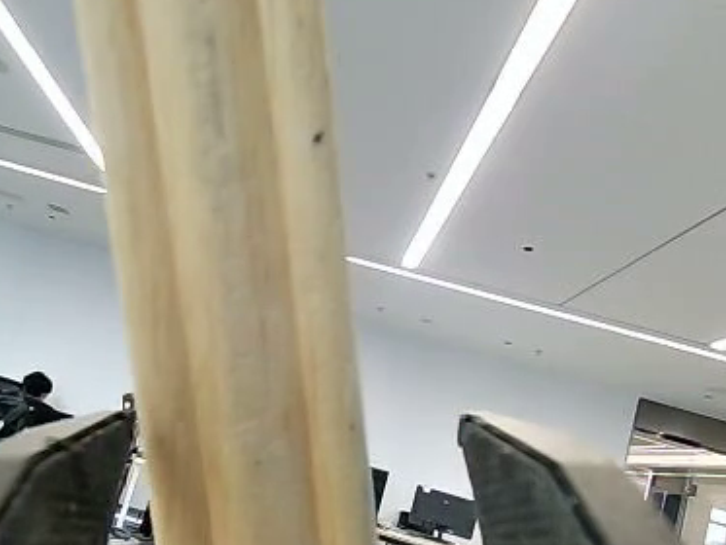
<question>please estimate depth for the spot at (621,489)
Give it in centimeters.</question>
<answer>6.8 cm or so.</answer>
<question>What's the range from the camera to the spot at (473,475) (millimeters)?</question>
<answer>Looks like 92 mm.</answer>
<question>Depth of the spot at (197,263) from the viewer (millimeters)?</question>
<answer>Somewhere near 93 mm.</answer>
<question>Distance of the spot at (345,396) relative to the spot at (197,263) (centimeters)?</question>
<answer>Best guess: 3.2 cm.</answer>
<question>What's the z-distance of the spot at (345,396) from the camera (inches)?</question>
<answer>It's about 3.8 in away.</answer>
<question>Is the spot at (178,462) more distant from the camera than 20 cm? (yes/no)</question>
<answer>No</answer>
